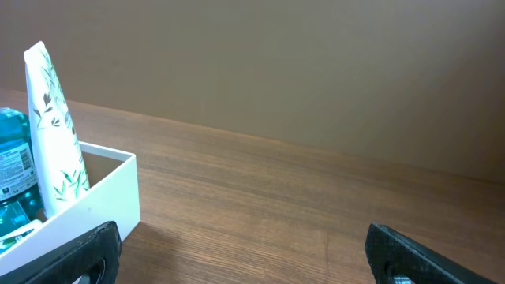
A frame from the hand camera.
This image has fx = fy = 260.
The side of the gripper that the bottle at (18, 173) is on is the left.
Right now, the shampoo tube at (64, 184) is twenty-six centimetres from the gripper tips.
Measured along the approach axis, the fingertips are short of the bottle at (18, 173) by seventeen centimetres.
